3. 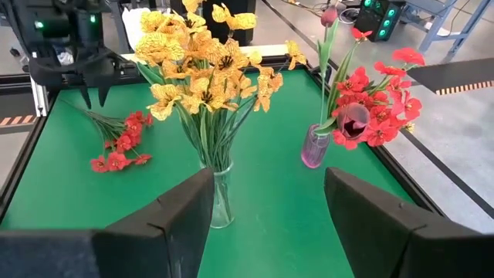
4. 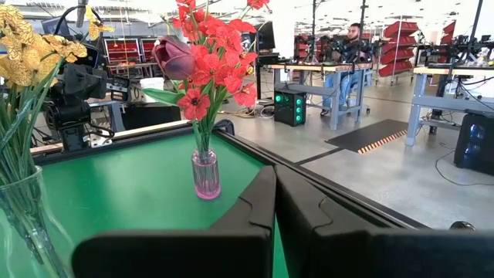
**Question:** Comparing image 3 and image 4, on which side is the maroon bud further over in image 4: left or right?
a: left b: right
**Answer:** a

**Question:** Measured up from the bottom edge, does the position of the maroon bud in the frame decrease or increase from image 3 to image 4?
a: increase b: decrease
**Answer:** a

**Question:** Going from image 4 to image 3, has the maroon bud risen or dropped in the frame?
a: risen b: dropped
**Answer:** b

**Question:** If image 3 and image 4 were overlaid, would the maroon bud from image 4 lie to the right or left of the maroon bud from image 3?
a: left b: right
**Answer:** a

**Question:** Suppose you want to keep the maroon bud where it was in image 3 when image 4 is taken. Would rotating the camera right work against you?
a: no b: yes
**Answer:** b

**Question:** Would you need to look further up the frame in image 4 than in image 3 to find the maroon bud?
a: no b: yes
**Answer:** b

